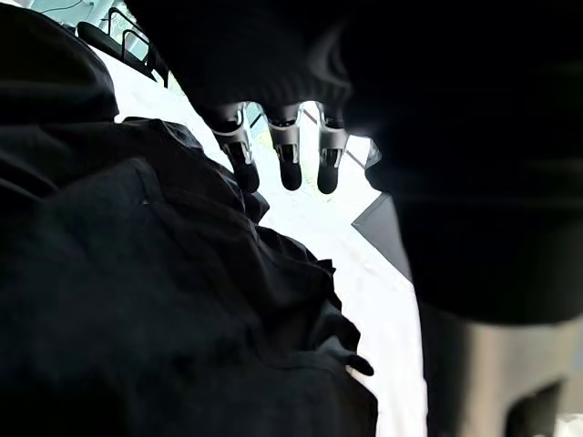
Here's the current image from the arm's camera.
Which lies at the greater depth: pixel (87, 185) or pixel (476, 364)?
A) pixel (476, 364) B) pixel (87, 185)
B
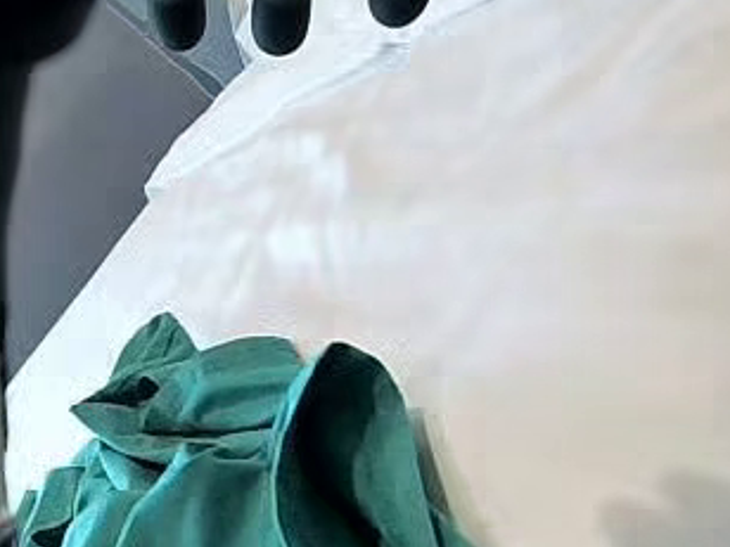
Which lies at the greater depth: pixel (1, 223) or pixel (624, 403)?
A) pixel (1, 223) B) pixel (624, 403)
B
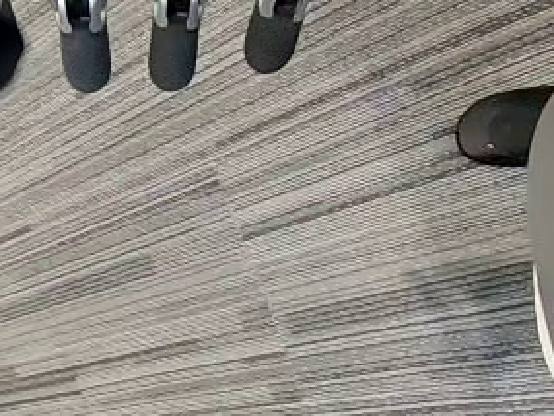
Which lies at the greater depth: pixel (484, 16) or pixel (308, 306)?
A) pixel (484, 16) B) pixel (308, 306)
B
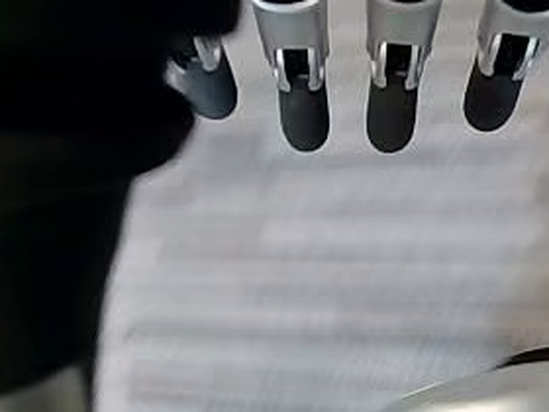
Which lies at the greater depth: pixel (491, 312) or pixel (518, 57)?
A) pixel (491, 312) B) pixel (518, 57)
A
